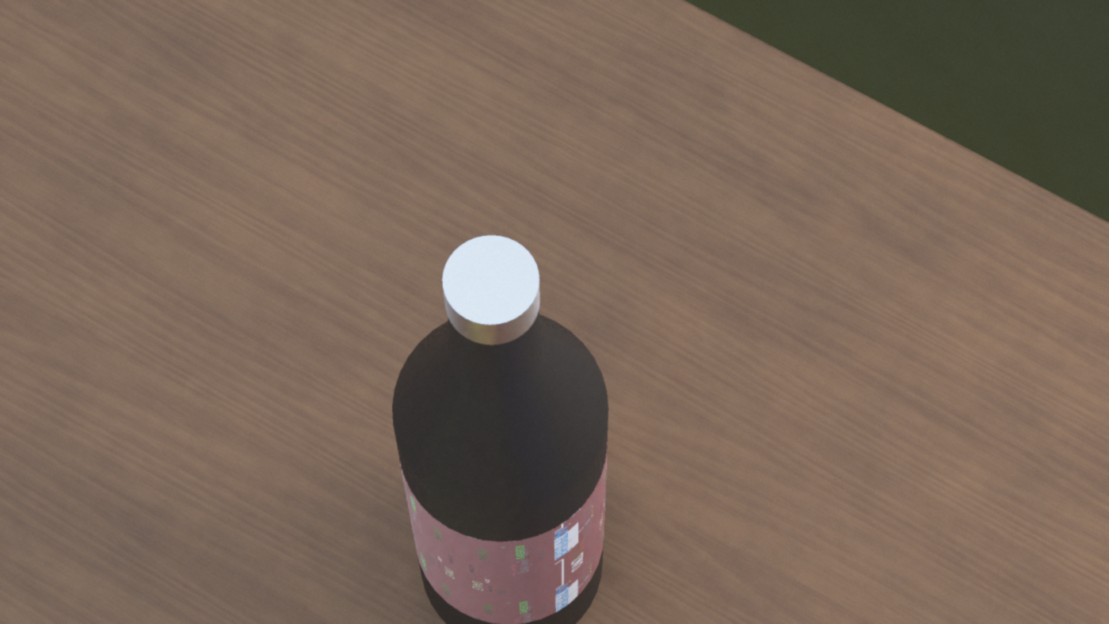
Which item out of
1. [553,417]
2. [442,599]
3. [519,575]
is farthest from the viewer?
[442,599]

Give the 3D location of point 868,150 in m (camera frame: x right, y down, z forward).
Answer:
(0.140, -0.072, 1.155)

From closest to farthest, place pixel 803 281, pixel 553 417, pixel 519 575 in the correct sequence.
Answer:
pixel 553 417 < pixel 519 575 < pixel 803 281

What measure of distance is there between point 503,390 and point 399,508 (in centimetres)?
25.2

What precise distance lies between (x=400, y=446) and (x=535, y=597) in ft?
0.409

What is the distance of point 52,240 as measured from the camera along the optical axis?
1141 mm

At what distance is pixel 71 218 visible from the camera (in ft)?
3.757

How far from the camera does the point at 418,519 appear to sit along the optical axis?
0.962 m

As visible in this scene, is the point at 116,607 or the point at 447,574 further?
the point at 116,607

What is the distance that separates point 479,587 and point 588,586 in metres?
0.069

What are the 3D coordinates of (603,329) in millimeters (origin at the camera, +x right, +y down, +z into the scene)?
(21, 8, 1123)

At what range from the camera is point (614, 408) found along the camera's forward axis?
43.69 inches

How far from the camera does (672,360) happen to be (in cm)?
111.8

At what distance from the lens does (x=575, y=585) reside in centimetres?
102.1

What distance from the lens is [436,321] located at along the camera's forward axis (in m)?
1.126

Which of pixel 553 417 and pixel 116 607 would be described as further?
pixel 116 607

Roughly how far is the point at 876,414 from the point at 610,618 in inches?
5.70

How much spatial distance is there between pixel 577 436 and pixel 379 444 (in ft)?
0.748

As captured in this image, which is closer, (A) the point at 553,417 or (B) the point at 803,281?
(A) the point at 553,417

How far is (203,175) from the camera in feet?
3.781

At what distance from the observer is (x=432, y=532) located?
955 millimetres

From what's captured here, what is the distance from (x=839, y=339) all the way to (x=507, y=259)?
0.343 metres

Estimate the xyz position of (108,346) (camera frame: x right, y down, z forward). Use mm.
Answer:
(-193, 15, 1122)
